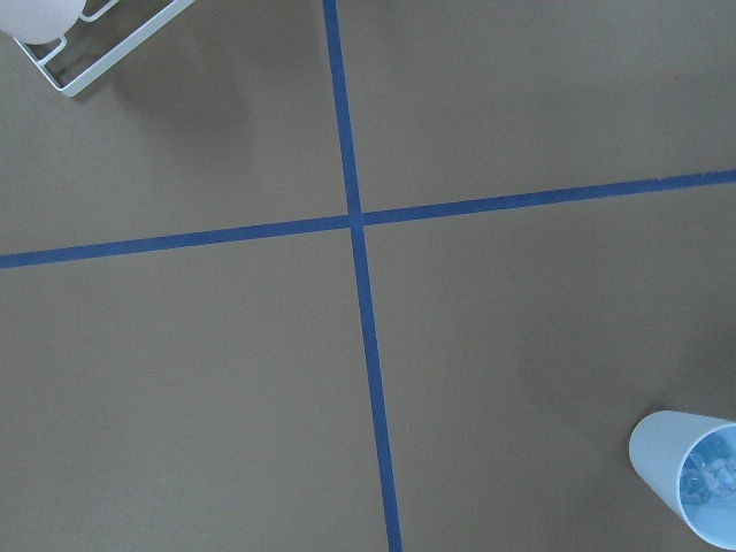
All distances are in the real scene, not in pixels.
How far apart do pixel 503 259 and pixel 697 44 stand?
225 mm

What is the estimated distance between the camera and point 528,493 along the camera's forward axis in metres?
0.405

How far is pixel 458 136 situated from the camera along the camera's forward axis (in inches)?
16.08

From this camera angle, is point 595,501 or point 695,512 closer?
point 695,512

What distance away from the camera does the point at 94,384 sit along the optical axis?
0.406m

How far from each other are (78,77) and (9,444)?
28.2 centimetres

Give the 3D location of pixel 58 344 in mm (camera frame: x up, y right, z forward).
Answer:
(-50, -236, 406)

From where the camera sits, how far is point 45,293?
16.00 inches

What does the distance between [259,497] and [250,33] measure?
35.3cm

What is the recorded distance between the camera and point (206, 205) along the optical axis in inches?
16.04

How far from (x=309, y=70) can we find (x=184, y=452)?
30.6 cm

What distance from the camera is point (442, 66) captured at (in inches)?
16.10

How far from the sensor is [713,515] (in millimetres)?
353

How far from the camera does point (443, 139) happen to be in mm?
408

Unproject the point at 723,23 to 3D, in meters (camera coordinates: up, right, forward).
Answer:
(0.198, 0.275, 0.410)

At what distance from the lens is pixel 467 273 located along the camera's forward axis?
1.336 feet

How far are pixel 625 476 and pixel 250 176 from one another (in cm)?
36.5

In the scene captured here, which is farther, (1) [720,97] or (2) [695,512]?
(1) [720,97]

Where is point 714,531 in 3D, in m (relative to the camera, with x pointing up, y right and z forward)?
(-0.160, 0.219, 0.336)

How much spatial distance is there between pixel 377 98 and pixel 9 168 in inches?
11.27
